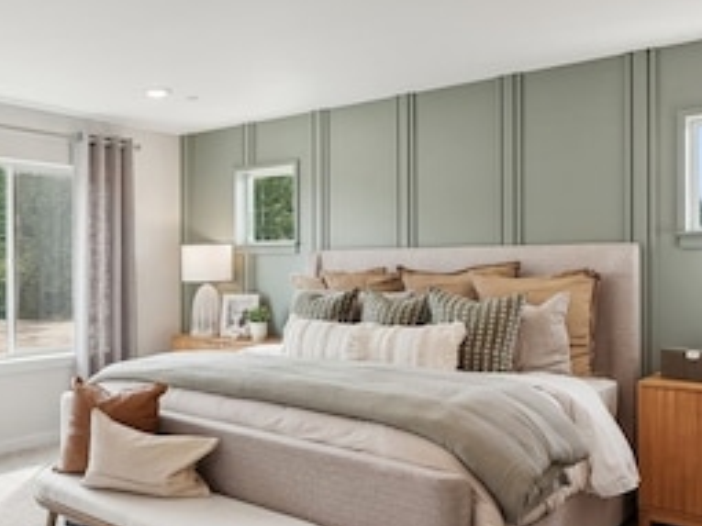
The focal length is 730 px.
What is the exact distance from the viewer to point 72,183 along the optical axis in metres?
5.12

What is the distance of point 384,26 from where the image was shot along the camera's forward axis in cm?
351

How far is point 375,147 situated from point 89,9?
96.0 inches

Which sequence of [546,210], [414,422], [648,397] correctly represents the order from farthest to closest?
[546,210] → [648,397] → [414,422]

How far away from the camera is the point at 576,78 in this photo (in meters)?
4.36

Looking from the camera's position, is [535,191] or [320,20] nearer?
[320,20]

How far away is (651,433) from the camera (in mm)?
3758

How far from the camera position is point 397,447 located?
248 cm

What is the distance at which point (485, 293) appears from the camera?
417 centimetres

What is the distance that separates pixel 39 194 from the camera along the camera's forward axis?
4.98 metres

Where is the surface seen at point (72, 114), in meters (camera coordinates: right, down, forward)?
(-2.02, -1.08, 4.98)

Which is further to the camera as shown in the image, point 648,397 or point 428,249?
point 428,249

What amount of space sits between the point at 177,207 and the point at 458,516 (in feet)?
13.9

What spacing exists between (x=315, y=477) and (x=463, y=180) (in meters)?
2.61

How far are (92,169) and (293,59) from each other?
193cm

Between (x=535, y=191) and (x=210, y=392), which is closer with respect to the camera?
(x=210, y=392)

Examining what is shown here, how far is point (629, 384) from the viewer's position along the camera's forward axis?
4.15 meters

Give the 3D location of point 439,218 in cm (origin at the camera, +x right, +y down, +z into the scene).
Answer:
(49, -27, 479)

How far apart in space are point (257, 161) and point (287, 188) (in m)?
0.33

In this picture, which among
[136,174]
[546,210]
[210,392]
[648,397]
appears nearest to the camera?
[210,392]

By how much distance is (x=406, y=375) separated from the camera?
125 inches

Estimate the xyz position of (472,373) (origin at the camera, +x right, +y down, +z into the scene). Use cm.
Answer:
(52, 52, 362)

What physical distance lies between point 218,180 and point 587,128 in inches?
108
